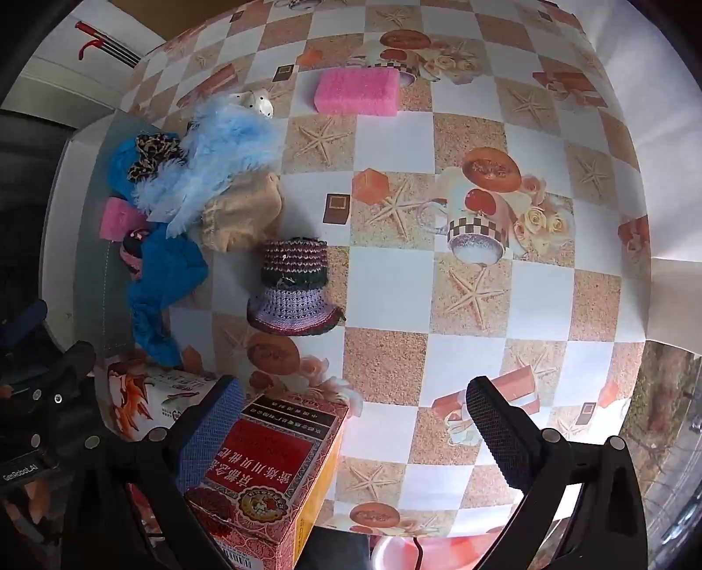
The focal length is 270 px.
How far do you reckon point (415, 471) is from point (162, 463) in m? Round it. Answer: I'd say 0.27 m.
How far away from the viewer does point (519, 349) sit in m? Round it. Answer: It's roughly 0.23 m from the lens.
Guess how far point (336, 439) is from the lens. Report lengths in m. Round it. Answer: 0.20 m.
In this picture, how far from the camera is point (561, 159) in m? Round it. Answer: Roughly 0.21 m from the viewpoint.
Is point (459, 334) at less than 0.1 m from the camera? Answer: no
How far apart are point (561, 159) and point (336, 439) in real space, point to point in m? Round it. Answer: Approximately 0.37 m.
